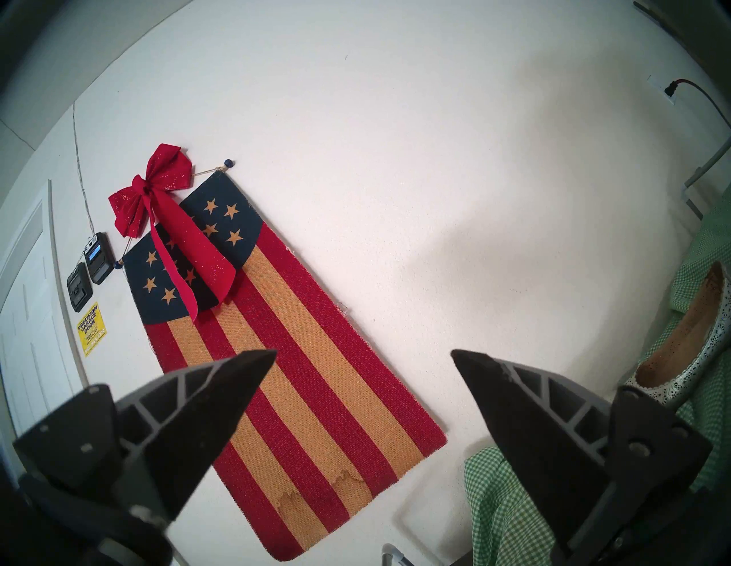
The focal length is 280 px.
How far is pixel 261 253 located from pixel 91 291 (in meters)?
0.50

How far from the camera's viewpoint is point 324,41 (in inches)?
27.70

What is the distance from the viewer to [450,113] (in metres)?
0.57

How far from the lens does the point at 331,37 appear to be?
2.315 ft

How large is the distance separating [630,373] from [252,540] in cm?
70.3

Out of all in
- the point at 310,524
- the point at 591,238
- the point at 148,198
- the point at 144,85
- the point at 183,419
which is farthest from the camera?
the point at 144,85

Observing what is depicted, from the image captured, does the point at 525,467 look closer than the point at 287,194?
Yes

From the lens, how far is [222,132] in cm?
65.7

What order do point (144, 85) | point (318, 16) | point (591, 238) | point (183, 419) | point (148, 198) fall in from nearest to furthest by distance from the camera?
point (183, 419) < point (591, 238) < point (148, 198) < point (318, 16) < point (144, 85)

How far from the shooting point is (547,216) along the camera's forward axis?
1.574 ft

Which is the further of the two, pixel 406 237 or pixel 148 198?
pixel 148 198

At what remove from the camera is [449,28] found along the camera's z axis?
65.7 centimetres

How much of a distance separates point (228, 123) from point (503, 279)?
742mm

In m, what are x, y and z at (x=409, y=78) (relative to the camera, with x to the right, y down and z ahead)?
(0.110, -0.489, 0.615)

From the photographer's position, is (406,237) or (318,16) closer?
(406,237)

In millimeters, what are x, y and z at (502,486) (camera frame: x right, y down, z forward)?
(175, 259, 307)

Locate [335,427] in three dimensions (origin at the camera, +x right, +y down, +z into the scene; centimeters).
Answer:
(-4.4, 23.4, 43.0)

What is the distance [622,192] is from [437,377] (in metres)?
0.53

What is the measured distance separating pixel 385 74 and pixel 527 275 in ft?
1.89

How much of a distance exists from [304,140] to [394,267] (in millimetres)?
367

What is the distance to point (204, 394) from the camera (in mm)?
72

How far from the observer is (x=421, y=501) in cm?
38.3

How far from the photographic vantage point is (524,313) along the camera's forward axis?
1.448 ft
